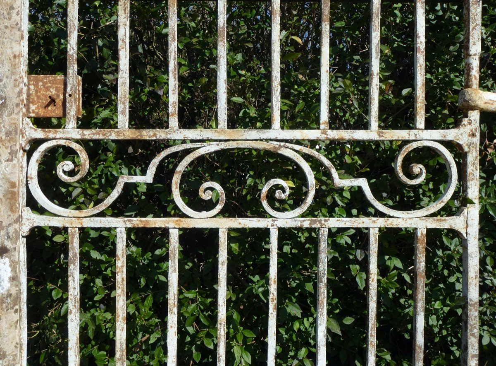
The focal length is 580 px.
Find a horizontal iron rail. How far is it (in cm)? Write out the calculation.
Location: (242, 222)
Edges: (22, 222), (466, 222)
Size in the image = 466 - 22 = 444 px
True size ≈ 95.0 cm
Distance from the camera = focal length · true size / size in the image = 580 · 95.0 / 444 = 124.1 cm
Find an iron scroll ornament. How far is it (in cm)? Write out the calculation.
Location: (265, 190)
Edges: (27, 175), (456, 178)
Size in the image = √((456 - 27)² + (178 - 175)²) = 429 px
True size ≈ 92.0 cm
Distance from the camera = focal length · true size / size in the image = 580 · 92.0 / 429 = 124.4 cm
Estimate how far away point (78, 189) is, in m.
1.560
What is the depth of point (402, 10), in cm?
166.3
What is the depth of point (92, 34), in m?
1.608
